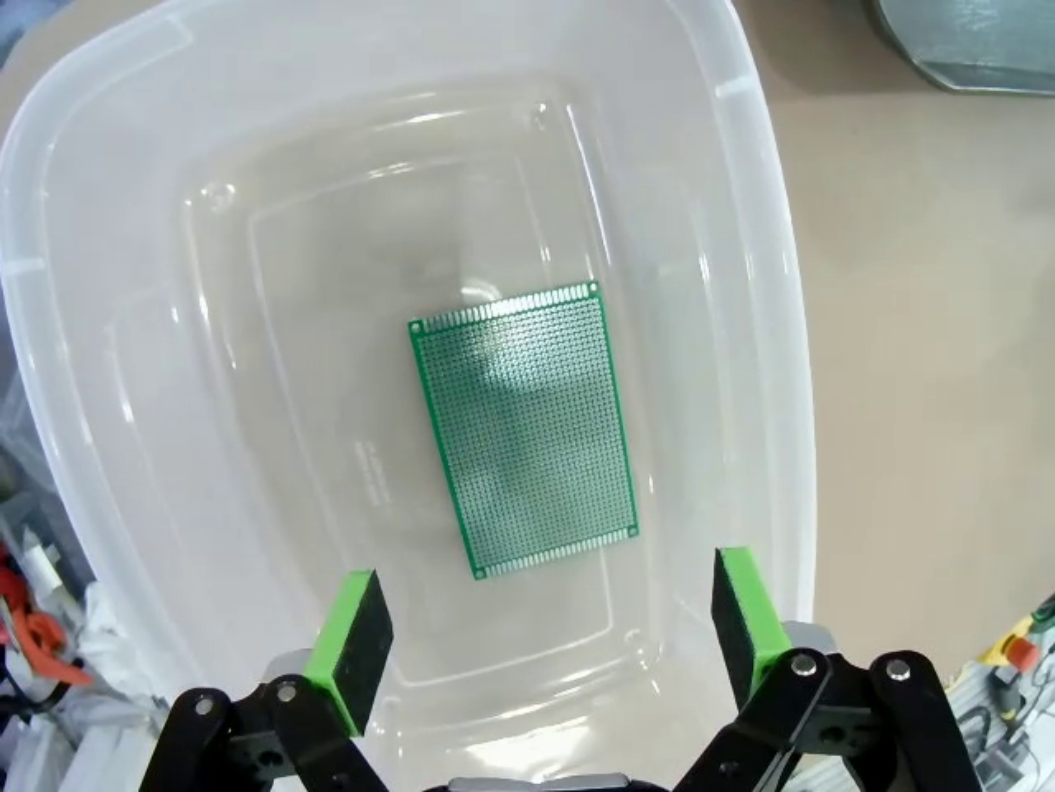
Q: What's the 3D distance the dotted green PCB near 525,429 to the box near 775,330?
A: 12.2 cm
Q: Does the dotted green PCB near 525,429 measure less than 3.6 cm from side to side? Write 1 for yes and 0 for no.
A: 0
